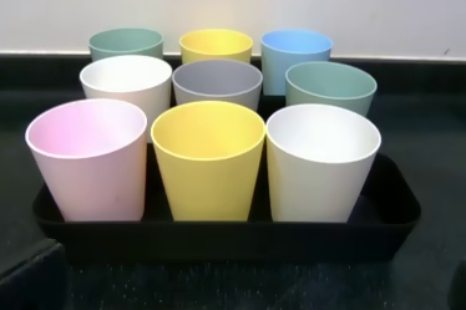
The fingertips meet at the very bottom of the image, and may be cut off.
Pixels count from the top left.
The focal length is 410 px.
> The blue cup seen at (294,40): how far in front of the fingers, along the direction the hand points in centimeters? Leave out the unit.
37.8
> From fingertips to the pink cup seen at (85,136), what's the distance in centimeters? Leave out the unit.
21.4
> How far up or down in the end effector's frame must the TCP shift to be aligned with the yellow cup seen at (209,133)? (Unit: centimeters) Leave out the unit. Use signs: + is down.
+4.8
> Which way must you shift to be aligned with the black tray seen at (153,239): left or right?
left
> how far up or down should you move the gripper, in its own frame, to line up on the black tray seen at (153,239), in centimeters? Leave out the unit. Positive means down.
+9.6
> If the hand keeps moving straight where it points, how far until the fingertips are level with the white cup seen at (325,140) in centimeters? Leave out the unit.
20.4
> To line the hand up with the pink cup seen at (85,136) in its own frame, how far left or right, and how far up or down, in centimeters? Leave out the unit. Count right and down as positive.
[-11.7, +4.2]
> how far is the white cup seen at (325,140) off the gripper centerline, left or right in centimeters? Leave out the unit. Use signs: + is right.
+5.2
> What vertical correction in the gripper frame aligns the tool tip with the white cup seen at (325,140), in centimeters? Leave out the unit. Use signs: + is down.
+5.3
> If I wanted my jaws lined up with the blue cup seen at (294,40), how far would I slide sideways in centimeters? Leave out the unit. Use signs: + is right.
+3.7
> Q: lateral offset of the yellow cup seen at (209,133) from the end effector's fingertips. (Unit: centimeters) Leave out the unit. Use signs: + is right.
-3.4
